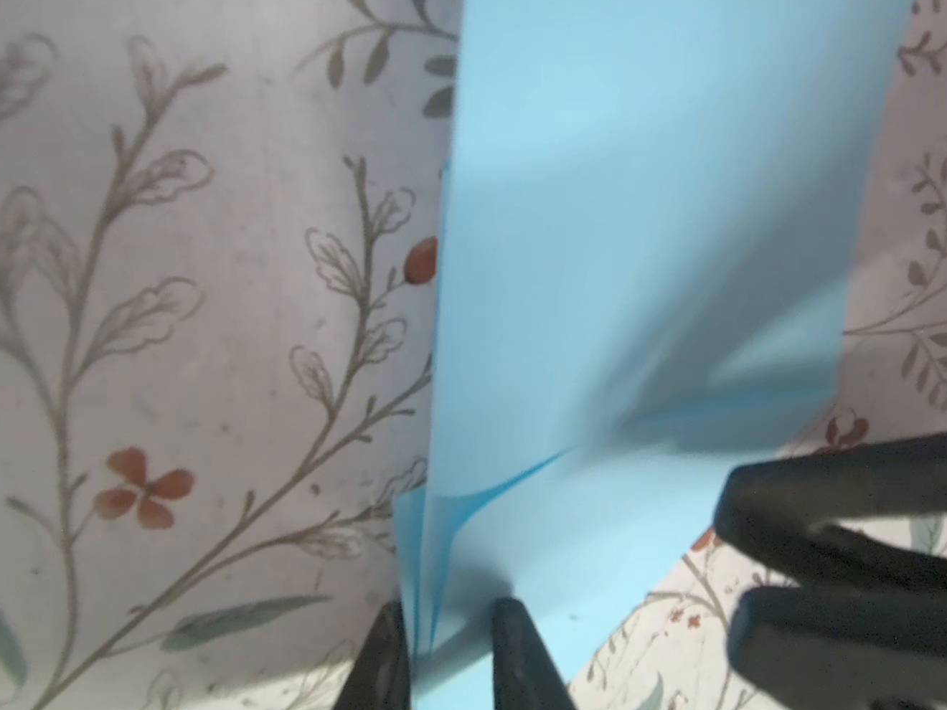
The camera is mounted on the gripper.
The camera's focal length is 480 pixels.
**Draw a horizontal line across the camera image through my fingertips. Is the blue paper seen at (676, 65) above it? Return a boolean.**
True.

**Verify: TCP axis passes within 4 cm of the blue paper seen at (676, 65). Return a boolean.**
False

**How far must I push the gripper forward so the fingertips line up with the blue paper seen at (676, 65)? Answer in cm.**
Looks like 2.9 cm.

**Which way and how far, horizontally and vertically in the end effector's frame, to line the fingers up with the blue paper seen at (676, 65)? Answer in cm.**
It's 3.7 cm to the right and 9.2 cm up in the gripper's frame.

